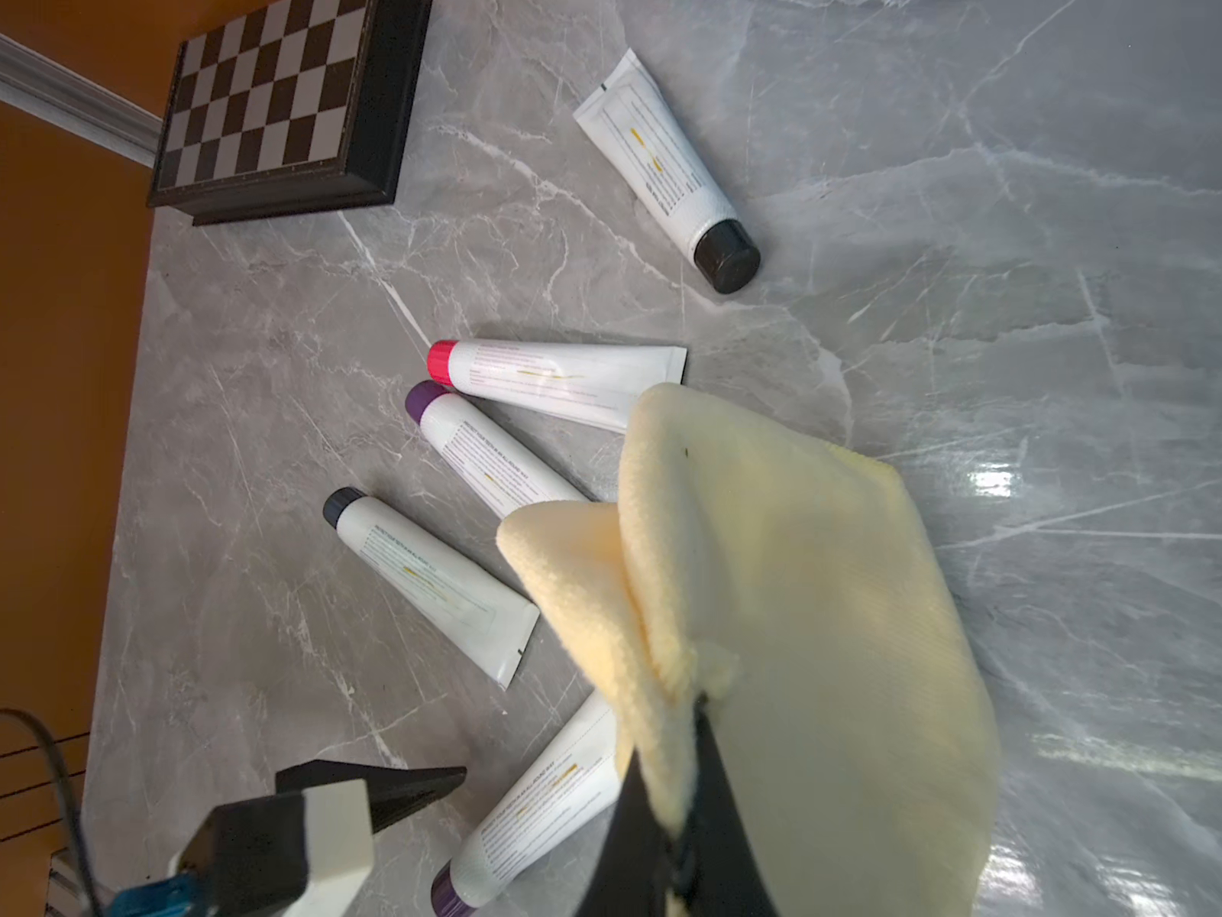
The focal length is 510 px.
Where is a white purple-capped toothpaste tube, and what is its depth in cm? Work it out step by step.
Location: (496, 463)
Edges: (467, 482), (508, 434)
Span in the image = √((508 − 467)² + (482 − 434)²) = 63 px
True span ≈ 3.6 cm
Distance from the camera = focal length × true span / span in the image = 510 × 3.6 / 63 = 29.1 cm
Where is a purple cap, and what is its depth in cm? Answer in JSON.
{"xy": [425, 393], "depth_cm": 31.8}
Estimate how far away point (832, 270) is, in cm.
24.8
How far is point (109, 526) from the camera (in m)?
0.55
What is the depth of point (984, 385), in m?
0.21
